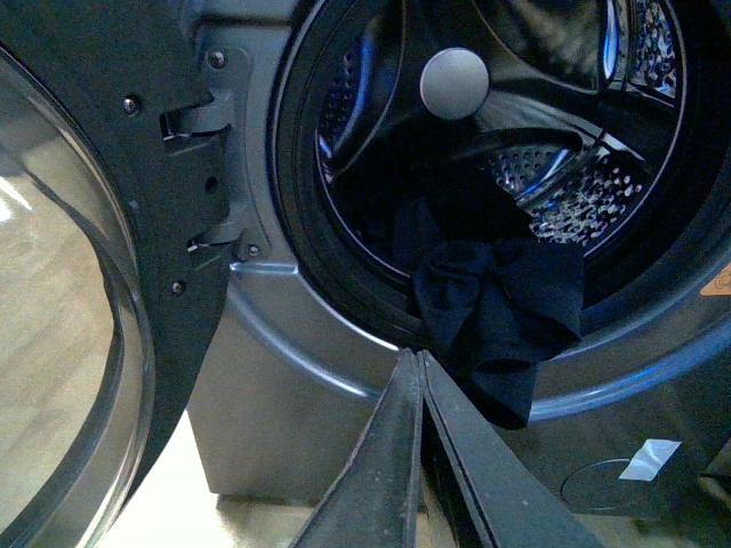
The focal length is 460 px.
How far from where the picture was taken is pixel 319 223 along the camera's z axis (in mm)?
398

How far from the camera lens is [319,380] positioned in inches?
18.58

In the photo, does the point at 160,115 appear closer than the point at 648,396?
Yes

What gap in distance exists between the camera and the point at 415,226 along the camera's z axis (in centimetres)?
50.2

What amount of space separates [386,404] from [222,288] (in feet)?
1.039

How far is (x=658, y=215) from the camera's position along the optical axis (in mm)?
424

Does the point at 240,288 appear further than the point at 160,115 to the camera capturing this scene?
Yes

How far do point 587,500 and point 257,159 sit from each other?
57.8 centimetres

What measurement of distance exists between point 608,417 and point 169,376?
1.464 feet

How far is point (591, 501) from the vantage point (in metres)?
0.585

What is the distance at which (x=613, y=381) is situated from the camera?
475 millimetres

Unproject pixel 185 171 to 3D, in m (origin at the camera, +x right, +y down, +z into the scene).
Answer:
(-0.117, -0.071, 0.297)

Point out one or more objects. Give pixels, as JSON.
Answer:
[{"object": "open glass door", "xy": [69, 341]}]

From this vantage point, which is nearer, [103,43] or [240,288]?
[103,43]

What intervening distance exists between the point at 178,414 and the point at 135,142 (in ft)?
0.711

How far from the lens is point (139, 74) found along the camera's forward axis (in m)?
0.248

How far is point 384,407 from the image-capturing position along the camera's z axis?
0.081m

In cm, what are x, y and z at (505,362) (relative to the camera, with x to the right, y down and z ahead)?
(12.9, 7.6, 42.0)
